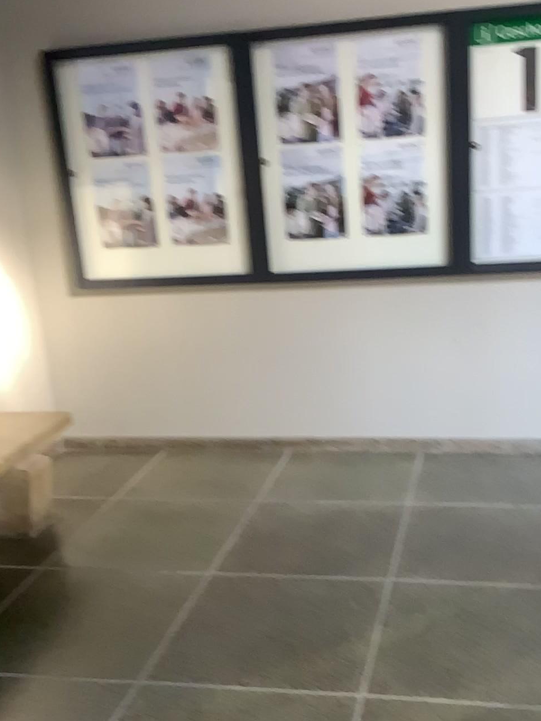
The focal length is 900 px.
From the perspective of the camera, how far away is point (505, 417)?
4.32 m

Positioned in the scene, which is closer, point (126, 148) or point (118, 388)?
point (126, 148)

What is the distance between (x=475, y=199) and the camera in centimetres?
408

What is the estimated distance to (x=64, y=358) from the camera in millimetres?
4813

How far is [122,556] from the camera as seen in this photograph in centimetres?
351

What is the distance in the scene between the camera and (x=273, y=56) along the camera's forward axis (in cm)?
416

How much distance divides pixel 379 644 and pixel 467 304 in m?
1.98

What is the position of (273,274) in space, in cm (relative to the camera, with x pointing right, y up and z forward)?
(2, 41, 441)

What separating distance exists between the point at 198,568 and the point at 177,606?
28 centimetres

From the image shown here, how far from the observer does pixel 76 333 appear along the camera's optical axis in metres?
4.75

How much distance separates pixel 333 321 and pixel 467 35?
1.41m

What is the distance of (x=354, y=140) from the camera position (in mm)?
4171

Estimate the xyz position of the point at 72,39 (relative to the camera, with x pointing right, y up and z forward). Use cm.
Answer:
(-92, 150, 437)

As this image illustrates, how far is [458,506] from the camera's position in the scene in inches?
147

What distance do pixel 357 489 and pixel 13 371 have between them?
187 centimetres

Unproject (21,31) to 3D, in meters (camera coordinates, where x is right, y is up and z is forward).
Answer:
(-1.17, 1.55, 4.41)

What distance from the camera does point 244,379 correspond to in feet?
15.1

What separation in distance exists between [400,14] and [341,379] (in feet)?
5.54

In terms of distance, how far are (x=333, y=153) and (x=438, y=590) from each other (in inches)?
83.3
